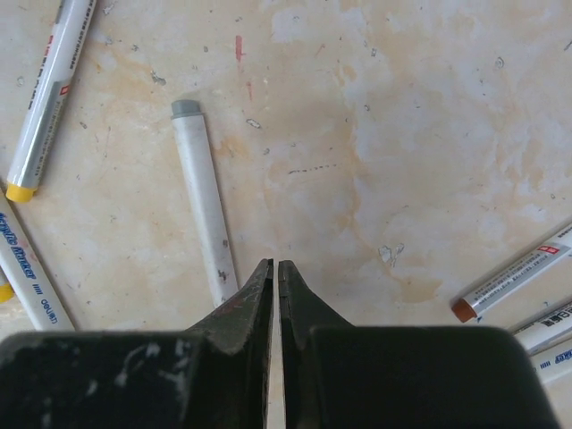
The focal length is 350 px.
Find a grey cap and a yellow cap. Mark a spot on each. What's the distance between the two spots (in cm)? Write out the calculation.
Grey cap: at (183, 107), depth ~ 14.6 cm
Yellow cap: at (19, 194), depth ~ 14.4 cm
Gap across the image ~ 7.7 cm
Depth gap = 14.6 - 14.4 = 0.2 cm
Total distance = sqrt(gap across the image**2 + depth gap**2) = sqrt(7.7**2 + 0.2**2) = 7.7 cm
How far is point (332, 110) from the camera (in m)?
0.150
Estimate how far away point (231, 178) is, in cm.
15.5
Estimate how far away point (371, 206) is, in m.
0.162
